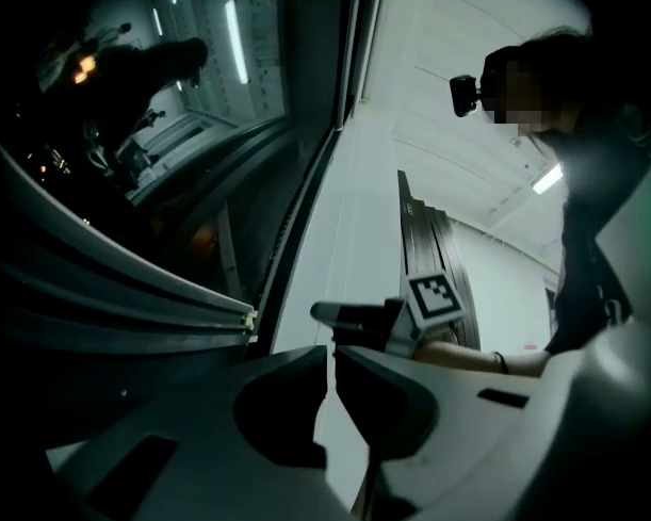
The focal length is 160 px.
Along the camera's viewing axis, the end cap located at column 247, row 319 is 23.4 cm out.
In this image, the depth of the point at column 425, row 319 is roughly 14.4 cm.
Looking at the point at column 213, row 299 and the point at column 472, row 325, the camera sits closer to the point at column 213, row 299.
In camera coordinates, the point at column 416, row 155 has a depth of 144.7 cm.
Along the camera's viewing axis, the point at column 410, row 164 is 156.7 cm out.
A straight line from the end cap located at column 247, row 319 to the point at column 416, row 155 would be 207.2 cm long.
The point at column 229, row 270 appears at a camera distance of 19.1 cm.
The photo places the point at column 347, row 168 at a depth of 51.6 cm.
